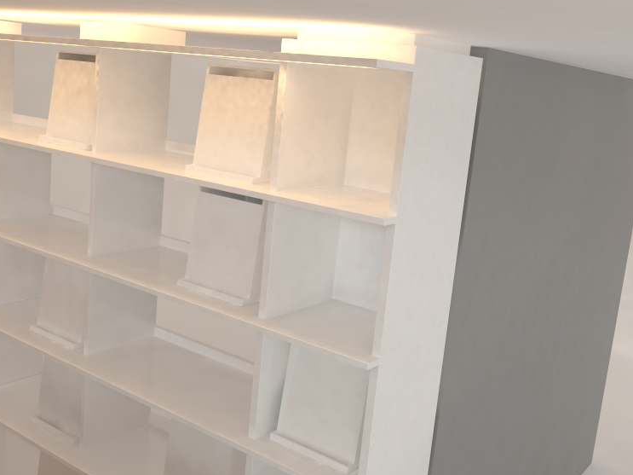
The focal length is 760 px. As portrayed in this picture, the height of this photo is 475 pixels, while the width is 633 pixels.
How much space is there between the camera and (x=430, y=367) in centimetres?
197

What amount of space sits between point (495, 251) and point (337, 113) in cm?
61

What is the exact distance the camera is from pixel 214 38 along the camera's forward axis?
9.26ft

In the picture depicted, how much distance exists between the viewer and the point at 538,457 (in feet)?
9.71

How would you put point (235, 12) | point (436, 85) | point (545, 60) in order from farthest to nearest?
1. point (545, 60)
2. point (436, 85)
3. point (235, 12)

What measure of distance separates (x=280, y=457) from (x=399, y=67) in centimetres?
100

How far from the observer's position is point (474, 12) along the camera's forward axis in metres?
1.10

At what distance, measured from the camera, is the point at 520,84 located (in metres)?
2.09

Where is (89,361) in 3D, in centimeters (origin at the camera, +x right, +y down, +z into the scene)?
(-72, 39, 238)

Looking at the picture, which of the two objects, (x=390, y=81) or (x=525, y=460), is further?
(x=525, y=460)

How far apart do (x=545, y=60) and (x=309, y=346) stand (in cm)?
112

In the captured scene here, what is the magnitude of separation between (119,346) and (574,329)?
5.77 feet

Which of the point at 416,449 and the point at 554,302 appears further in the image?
the point at 554,302

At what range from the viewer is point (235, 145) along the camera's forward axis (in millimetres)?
2003

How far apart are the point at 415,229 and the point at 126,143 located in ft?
3.55

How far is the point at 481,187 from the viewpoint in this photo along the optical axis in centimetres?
201

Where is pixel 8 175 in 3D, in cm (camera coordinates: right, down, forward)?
(-113, -23, 273)

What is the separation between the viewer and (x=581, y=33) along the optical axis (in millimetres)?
1285

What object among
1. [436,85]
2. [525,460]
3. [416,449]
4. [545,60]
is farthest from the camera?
[525,460]

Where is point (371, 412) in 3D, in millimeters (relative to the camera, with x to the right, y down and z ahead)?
(126, 404, 1764)

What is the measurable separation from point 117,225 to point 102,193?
0.13 metres

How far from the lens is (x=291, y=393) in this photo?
1.99 metres
